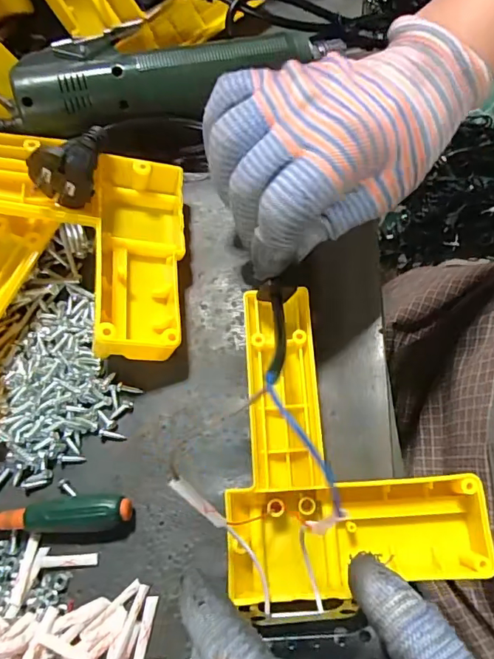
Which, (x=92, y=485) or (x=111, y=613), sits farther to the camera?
(x=92, y=485)

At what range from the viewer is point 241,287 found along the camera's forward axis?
0.281m

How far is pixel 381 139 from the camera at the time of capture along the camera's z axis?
199 millimetres

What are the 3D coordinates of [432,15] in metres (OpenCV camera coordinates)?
(0.093, -0.157, 0.237)

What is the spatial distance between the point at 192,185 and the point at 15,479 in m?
0.205

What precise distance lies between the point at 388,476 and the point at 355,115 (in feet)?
0.559

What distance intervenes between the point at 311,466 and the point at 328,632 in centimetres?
7.0

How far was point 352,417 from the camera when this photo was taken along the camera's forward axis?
0.822 ft

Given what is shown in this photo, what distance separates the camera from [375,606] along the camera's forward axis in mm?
174

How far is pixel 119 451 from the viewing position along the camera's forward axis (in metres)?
0.250

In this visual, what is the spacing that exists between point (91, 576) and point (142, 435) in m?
0.072

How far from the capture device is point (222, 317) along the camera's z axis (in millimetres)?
275

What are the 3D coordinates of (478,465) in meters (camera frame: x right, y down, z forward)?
(0.150, 0.088, 0.297)

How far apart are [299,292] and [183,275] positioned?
0.254 feet

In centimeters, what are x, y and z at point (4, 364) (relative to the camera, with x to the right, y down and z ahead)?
(-13.4, 2.0, 26.4)

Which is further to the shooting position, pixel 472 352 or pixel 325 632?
pixel 472 352

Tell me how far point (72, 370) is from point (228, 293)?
0.098 metres

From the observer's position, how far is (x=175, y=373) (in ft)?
0.865

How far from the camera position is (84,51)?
281mm

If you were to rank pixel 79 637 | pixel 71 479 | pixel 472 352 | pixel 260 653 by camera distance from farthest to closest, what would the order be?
1. pixel 472 352
2. pixel 71 479
3. pixel 79 637
4. pixel 260 653

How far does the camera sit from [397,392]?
405 mm

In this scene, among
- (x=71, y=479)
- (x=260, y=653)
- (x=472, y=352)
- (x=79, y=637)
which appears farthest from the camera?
(x=472, y=352)

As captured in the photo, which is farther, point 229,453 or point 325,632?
point 229,453
